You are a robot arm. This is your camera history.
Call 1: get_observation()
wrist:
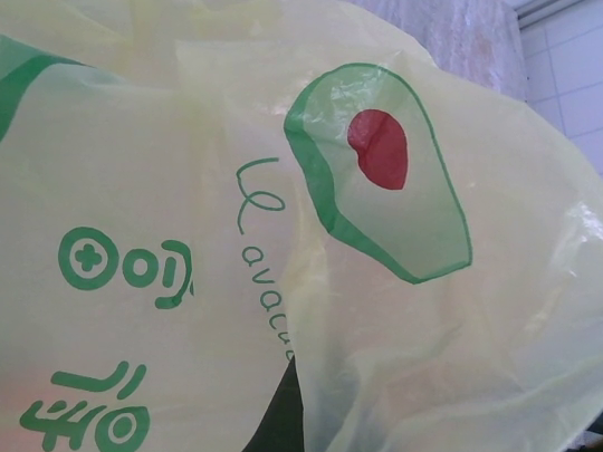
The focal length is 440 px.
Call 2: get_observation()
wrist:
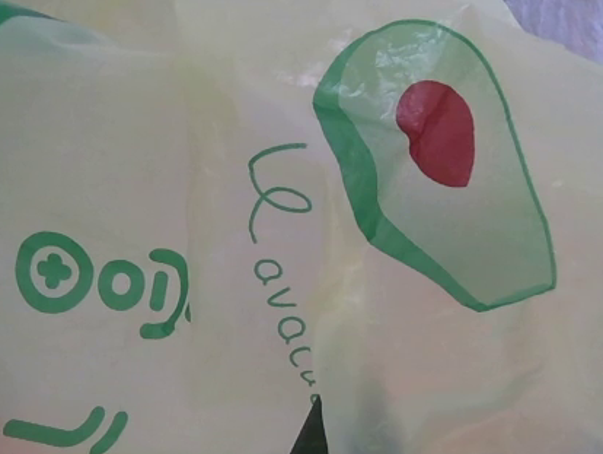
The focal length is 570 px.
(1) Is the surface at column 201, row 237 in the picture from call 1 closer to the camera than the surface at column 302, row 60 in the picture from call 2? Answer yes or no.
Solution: yes
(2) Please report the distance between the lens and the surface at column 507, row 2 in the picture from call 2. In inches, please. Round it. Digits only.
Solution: 18
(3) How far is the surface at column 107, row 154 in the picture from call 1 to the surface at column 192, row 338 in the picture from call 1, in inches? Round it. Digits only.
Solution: 4
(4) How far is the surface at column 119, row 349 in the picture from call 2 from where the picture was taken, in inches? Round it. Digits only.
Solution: 9
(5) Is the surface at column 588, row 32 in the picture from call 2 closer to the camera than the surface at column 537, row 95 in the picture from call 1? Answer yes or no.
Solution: yes
